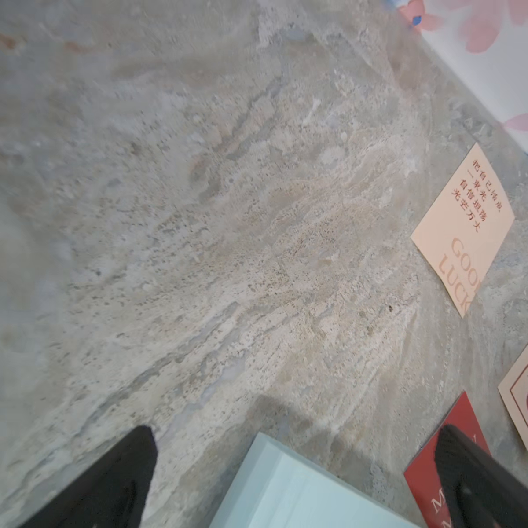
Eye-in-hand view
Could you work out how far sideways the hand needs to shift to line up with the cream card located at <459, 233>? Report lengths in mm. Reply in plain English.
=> In the left-right direction, the cream card located at <459, 233> is displaced from the claw by 154 mm right.
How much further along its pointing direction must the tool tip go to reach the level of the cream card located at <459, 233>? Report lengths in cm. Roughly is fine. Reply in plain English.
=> The forward distance from the fingertips along the tool axis to the cream card located at <459, 233> is 20 cm.
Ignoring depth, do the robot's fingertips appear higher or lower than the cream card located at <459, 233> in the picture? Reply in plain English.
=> The robot's fingertips are lower in the picture.
